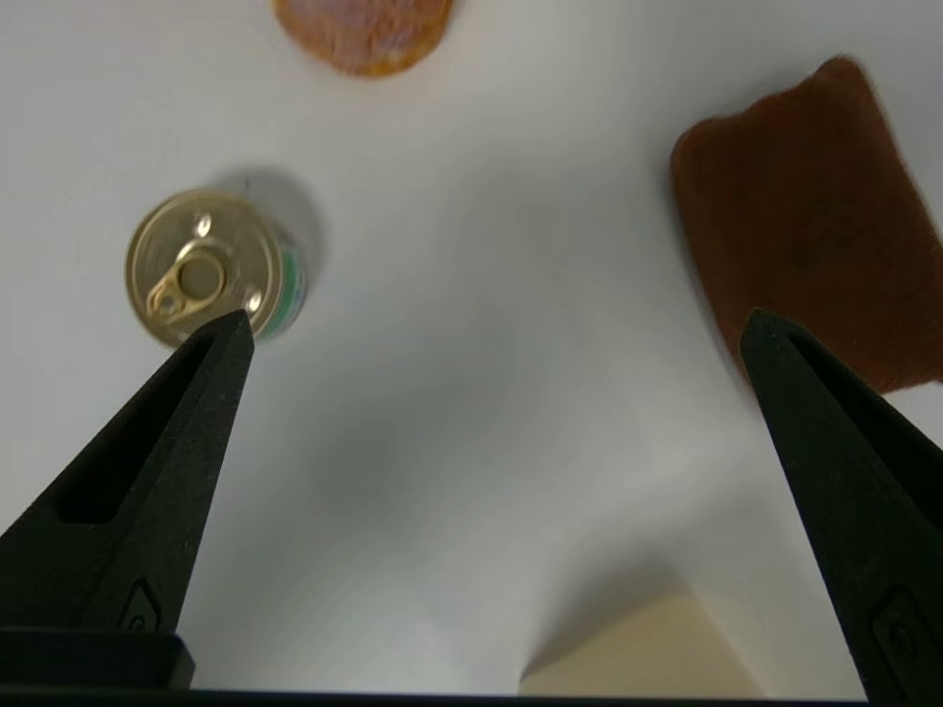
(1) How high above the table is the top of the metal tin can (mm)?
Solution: 38
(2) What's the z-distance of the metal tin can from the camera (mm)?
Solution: 253
